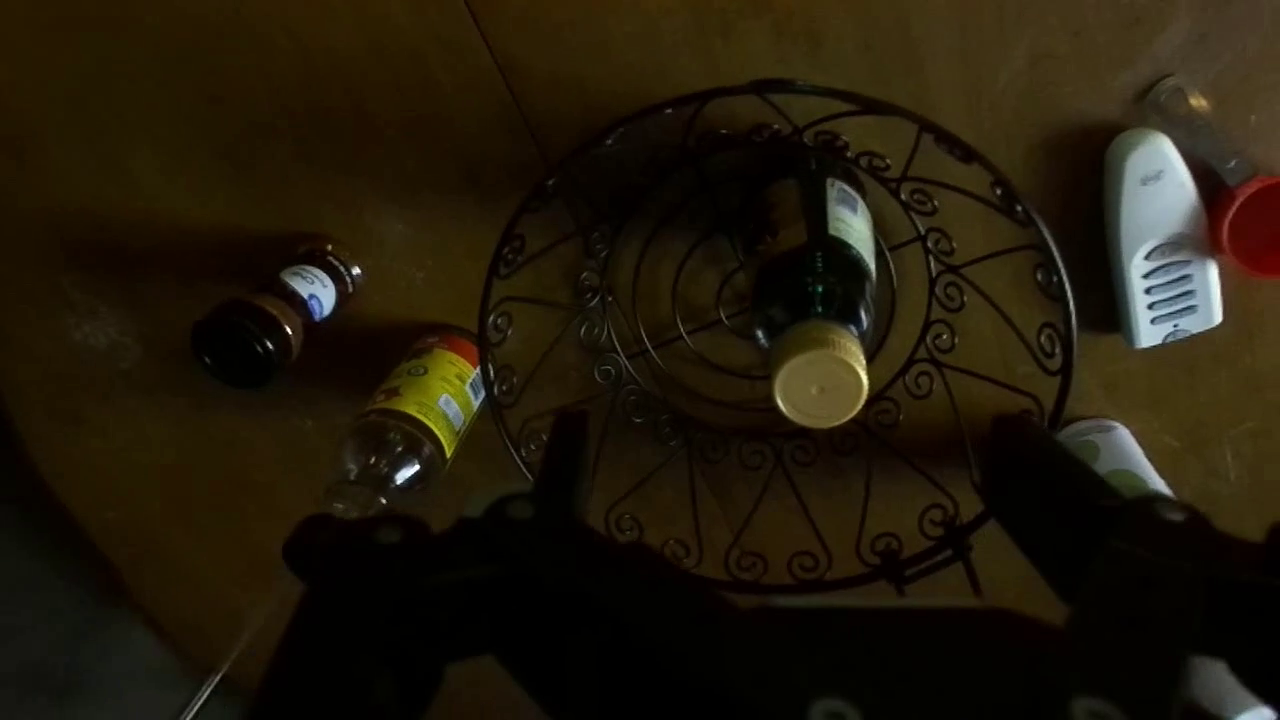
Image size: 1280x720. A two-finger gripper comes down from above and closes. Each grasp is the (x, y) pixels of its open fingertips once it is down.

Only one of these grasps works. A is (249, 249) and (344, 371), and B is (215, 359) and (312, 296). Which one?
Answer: B

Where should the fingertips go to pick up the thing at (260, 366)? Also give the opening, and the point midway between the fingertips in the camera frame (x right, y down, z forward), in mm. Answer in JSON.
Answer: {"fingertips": [[214, 283], [306, 373]], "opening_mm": 71, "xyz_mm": [-225, -20, 431]}

